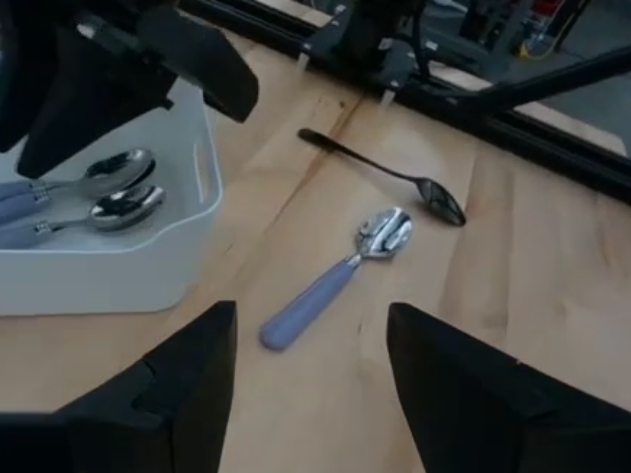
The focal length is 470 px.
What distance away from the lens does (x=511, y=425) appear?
6.3 cm

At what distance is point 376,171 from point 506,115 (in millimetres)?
224

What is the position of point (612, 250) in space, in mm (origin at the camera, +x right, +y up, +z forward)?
(280, -13, 466)

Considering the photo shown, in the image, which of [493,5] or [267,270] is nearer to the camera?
[267,270]

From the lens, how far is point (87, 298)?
23.6 cm

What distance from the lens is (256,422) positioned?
238 millimetres

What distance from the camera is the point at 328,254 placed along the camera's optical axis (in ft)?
1.127

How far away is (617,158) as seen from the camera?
570mm

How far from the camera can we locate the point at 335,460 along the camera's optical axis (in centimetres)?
23.7

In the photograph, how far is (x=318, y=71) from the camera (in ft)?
1.841

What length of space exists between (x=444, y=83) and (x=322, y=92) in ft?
0.535

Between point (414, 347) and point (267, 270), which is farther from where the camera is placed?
point (267, 270)

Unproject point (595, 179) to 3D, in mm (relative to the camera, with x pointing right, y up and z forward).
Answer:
(307, 63, 543)

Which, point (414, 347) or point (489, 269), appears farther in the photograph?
point (489, 269)

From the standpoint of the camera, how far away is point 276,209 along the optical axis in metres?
0.362

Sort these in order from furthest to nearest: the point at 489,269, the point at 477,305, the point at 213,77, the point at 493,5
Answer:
the point at 493,5 → the point at 489,269 → the point at 477,305 → the point at 213,77

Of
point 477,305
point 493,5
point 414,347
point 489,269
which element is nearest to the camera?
point 414,347

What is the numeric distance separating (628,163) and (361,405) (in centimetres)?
48.7

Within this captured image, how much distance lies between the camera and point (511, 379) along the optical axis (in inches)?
2.80

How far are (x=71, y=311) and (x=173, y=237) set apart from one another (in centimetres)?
7.9

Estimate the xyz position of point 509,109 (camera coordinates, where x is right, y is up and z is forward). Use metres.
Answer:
(0.214, 0.140, 0.542)

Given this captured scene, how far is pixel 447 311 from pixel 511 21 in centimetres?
313.8

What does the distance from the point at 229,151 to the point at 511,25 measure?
10.152ft
